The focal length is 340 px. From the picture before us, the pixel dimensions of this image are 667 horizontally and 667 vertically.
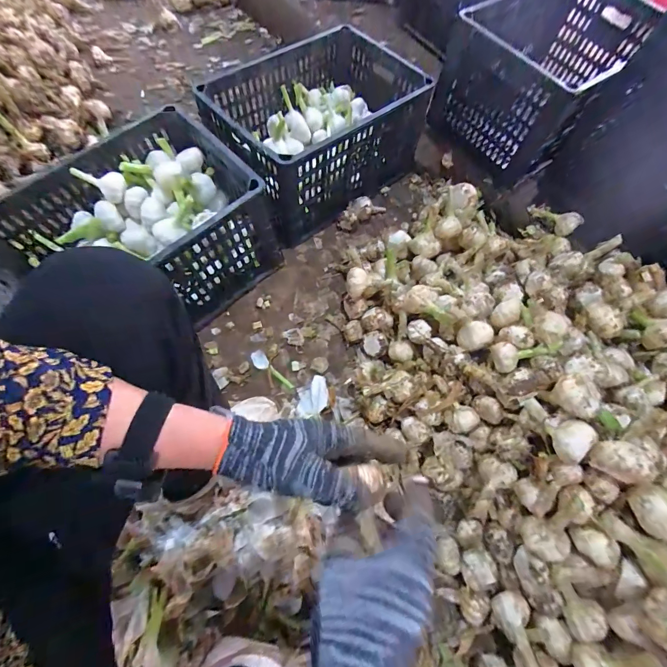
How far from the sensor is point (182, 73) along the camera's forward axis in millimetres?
1116

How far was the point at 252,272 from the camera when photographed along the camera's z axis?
2.437ft

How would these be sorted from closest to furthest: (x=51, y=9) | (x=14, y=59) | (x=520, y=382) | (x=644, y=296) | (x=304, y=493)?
(x=304, y=493)
(x=520, y=382)
(x=644, y=296)
(x=14, y=59)
(x=51, y=9)

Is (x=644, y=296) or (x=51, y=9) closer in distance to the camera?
(x=644, y=296)

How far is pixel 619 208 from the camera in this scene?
0.813 metres

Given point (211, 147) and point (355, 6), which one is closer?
point (211, 147)

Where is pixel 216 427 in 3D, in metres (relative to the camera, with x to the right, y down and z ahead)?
(-0.096, 0.077, 0.279)

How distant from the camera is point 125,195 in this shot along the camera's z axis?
0.638 metres

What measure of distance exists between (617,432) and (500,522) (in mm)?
226

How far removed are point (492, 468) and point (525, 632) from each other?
0.738ft

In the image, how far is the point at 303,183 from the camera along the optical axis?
0.710 meters

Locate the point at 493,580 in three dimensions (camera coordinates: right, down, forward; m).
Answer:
(0.248, 0.385, 0.527)

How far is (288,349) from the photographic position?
717 mm

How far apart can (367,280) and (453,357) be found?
223mm

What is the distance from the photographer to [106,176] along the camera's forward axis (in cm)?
61.9

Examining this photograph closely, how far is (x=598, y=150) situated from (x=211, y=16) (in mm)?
1392

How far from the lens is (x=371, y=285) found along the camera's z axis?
0.693 meters

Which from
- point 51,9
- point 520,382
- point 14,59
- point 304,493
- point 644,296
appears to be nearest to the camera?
point 304,493

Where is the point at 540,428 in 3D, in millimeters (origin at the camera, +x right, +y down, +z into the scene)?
(312, 143, 510)

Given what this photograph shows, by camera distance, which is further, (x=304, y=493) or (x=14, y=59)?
(x=14, y=59)

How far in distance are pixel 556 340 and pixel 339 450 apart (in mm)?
421

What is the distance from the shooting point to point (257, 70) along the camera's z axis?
796 millimetres

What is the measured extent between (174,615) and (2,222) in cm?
71.4
